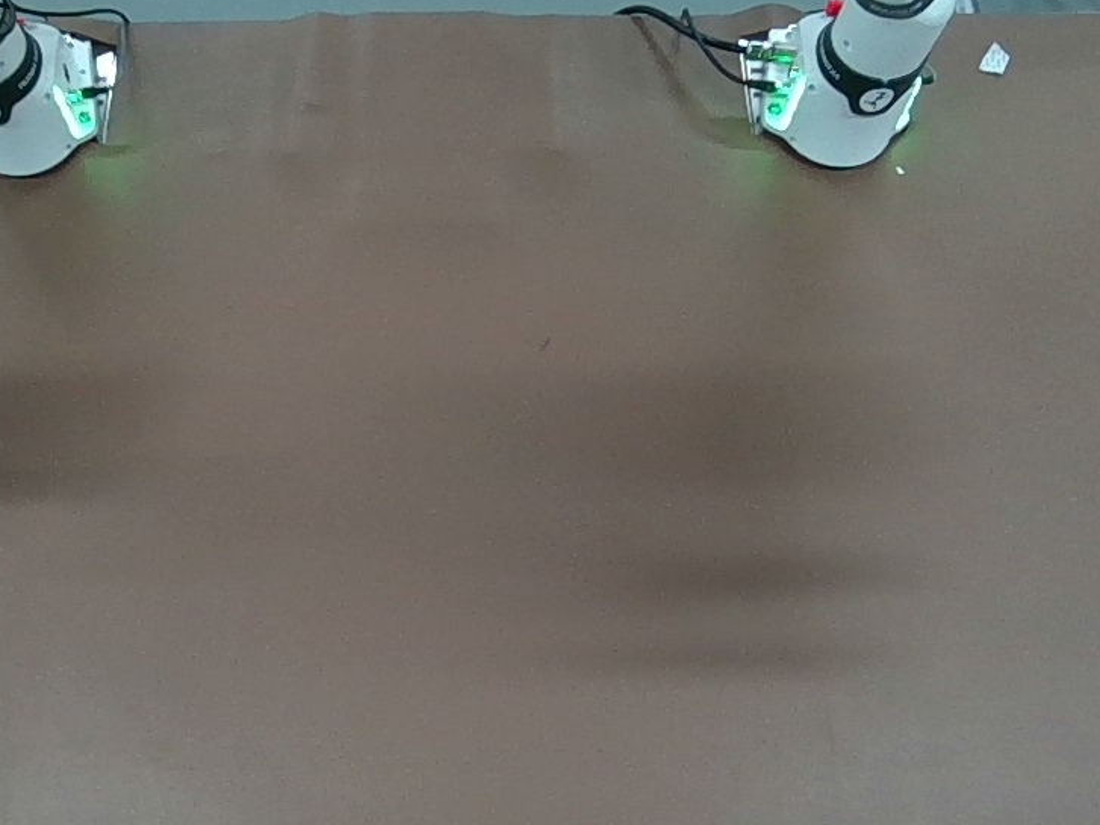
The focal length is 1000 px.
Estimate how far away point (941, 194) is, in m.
1.26
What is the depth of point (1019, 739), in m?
1.03
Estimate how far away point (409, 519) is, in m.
1.12
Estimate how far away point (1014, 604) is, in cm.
107.6
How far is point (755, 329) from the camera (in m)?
1.20
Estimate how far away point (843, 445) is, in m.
1.14
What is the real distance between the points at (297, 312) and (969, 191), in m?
0.86
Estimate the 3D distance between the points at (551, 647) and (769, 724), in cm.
23.6
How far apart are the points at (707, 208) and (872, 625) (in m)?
0.55
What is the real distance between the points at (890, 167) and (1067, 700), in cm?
67.3
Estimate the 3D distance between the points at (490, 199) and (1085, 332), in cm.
73.0
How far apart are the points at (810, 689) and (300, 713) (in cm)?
53.5
